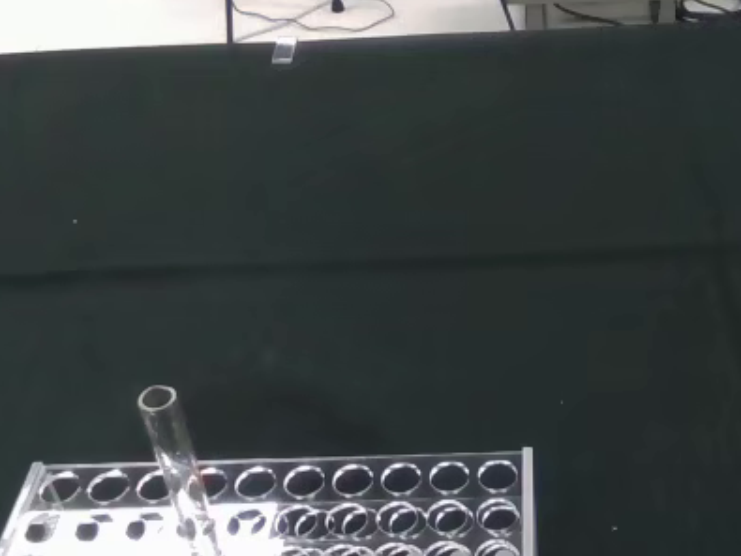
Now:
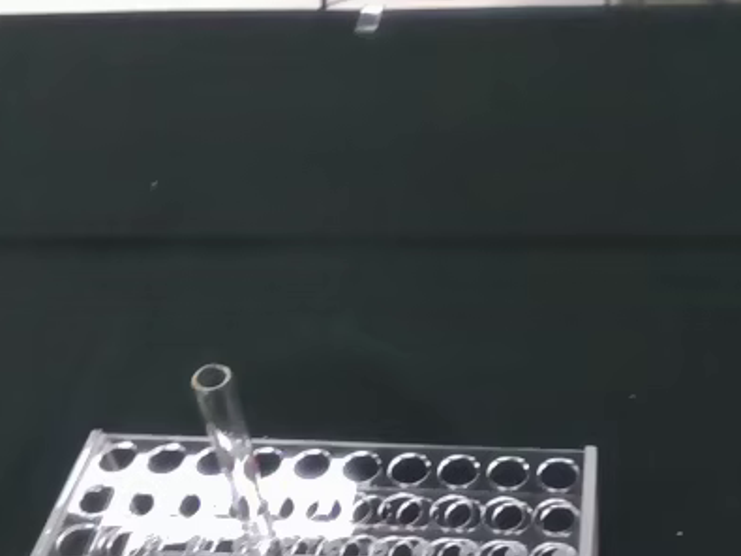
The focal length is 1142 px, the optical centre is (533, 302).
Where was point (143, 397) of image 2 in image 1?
[78, 430]
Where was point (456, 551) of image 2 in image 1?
out of view
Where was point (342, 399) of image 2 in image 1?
[279, 420]
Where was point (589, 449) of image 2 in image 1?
[526, 450]
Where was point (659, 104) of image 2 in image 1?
[571, 123]
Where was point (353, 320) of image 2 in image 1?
[285, 344]
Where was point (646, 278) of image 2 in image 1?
[569, 289]
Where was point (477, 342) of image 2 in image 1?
[409, 359]
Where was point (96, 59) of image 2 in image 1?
[8, 100]
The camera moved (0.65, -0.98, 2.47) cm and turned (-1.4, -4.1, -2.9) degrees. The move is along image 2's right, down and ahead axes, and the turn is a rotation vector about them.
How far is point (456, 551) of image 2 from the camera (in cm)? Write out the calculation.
Match in image 1: out of view, so can't triangulate
Estimated depth ~ 53.5 cm
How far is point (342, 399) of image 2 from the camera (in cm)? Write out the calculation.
Match in image 1: (279, 420)
Lens distortion: small
With the camera's turn undone = (279, 420) rotated by (1.4, 4.1, 2.9) degrees = (359, 380)
Parallax in y = 380 - 399 = -19 px
Pixels from centre = 380 - 302 = 78 px
Depth = (focal length * move down - pixels from centre * move ahead) / parallax = (1142 * (-0.98) - 78 * 2.47) / (-19) = (-1119.16 - 192.66) / (-19) = -1311.82 / (-19) = 69.0 cm
